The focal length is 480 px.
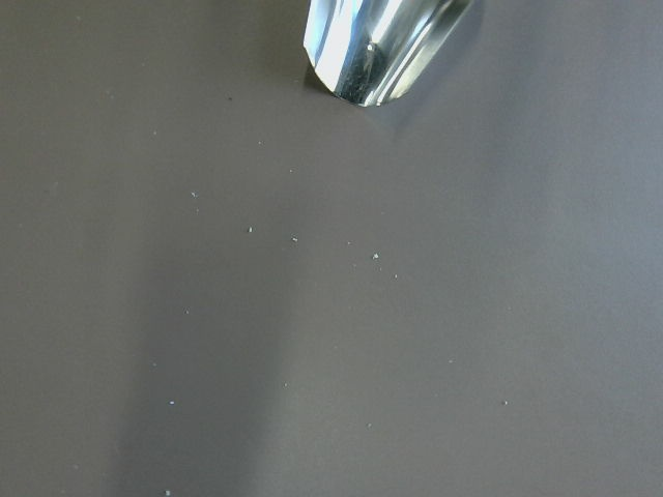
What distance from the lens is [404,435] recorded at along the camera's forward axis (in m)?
0.30

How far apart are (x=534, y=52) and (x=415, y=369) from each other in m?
0.21

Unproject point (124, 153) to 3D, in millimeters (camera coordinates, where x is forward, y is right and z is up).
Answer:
(309, -134, 60)

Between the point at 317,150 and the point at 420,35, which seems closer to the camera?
the point at 420,35

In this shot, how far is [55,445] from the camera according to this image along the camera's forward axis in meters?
0.31

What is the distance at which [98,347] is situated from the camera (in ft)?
1.02

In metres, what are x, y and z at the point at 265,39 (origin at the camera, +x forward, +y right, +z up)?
(0.305, -0.043, 0.132)

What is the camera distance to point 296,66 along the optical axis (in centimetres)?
30.4

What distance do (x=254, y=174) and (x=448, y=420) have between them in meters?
0.20

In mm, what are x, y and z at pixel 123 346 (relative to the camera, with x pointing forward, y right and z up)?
(310, -135, -64)

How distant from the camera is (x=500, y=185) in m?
0.30

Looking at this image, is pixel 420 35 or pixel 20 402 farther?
pixel 20 402

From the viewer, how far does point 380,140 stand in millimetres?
303

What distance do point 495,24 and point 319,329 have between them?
0.22 metres

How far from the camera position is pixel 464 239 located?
302 millimetres

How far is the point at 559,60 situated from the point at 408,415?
0.795 ft

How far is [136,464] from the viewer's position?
1.018ft

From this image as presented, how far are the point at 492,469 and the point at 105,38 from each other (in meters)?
0.37

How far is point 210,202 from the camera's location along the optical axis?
0.31 m

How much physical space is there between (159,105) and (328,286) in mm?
159
